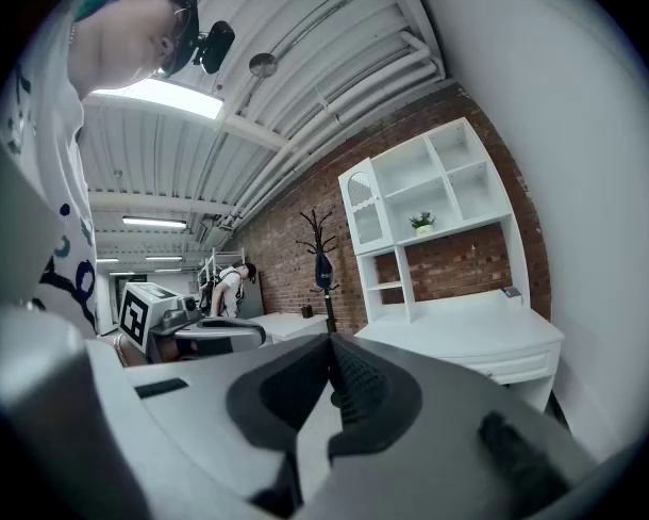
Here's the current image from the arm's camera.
Estimate the distance that separates pixel x=299, y=328 and the white arch-paned cabinet door located at x=364, y=205. Use a full sentence.
Answer:
The white arch-paned cabinet door located at x=364, y=205 lies at a distance from pixel x=299, y=328 of about 118 cm.
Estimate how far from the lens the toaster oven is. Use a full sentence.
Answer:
I'd need a view that shows the toaster oven, and this one doesn't.
